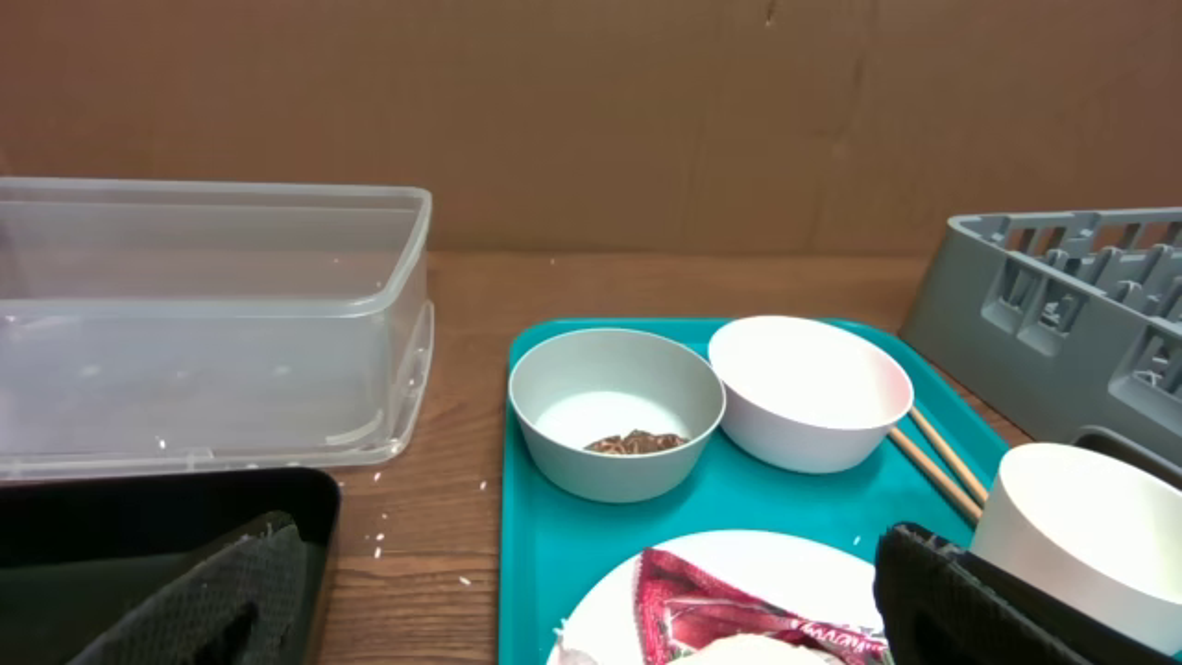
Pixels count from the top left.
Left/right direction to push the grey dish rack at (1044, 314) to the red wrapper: left.
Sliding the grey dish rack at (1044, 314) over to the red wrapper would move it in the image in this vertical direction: down.
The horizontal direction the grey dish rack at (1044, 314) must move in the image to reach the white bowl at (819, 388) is left.
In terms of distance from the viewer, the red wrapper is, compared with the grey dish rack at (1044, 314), closer.
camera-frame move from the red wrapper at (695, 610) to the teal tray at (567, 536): 5.5 cm to the left, 1.1 cm up and 5.8 cm forward
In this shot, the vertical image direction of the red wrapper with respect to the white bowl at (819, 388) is down.
